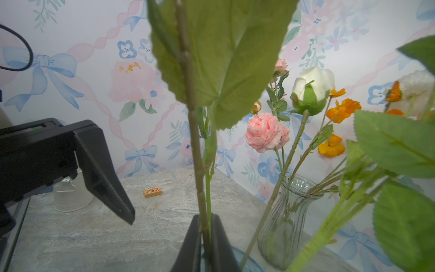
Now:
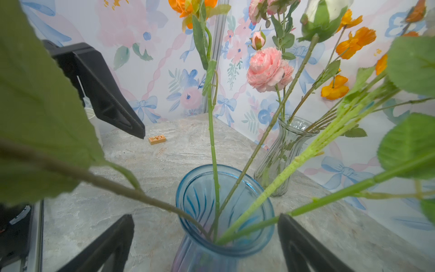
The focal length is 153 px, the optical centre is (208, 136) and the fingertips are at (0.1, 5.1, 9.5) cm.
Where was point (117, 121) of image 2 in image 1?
[106, 200]
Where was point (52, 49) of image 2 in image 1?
[53, 129]
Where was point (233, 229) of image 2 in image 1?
out of view
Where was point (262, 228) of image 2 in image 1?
out of view
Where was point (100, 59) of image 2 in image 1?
[99, 136]
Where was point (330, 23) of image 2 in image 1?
[318, 103]
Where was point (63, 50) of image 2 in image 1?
[64, 130]
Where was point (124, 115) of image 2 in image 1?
[113, 196]
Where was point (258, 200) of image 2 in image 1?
out of view
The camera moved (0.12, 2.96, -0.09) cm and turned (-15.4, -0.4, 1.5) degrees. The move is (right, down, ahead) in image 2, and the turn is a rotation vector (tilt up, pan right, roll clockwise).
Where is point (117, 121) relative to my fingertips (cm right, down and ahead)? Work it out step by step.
Same point in image 1: (106, 200)
Lens distortion: small, but non-square pixels can throw off triangulation
Estimated depth ≈ 15.5 cm
Right of the camera ≈ -9.2 cm
Down from the camera ≈ -1.3 cm
Offset = (right, down, depth) − fingertips = (-9.2, -1.3, 15.5) − (0.1, 5.1, 9.5) = (-9.3, -6.4, 6.0) cm
Between the fingers? no
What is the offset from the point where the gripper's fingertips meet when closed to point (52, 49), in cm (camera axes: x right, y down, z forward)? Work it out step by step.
Same point in image 1: (53, 129)
Lens distortion: small, but non-square pixels can throw off triangulation
Estimated depth ≈ 12.4 cm
Right of the camera ≈ -12.7 cm
Down from the camera ≈ -6.6 cm
Offset = (right, down, depth) − fingertips = (-12.7, -6.6, 12.4) − (0.1, 5.1, 9.5) = (-12.8, -11.7, 2.9) cm
Between the fingers? no
